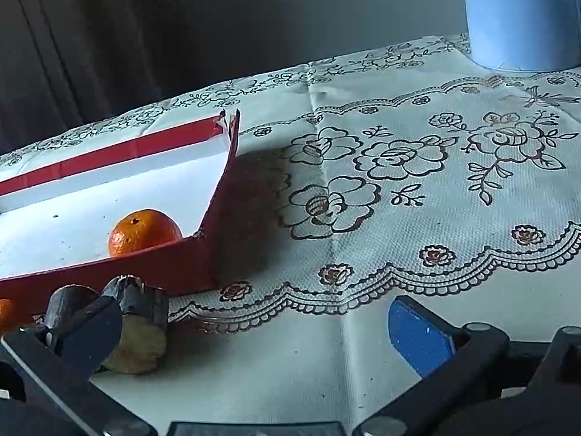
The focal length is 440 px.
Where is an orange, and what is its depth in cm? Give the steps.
Pixel: (144, 230)
Opposite edges: (109, 238), (174, 221)
Apparent size = √((174 - 109)² + (238 - 221)²) = 67 px
Actual size ≈ 3.9 cm
Distance from the camera = focal length · actual size / apparent size = 440 · 3.9 / 67 = 25.6 cm
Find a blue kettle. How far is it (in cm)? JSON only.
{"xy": [528, 10], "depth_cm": 36.2}
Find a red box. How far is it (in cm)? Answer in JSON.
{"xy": [1, 243], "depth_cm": 35.0}
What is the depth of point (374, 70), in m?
0.52
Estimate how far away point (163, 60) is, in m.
1.28
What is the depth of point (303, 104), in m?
0.46
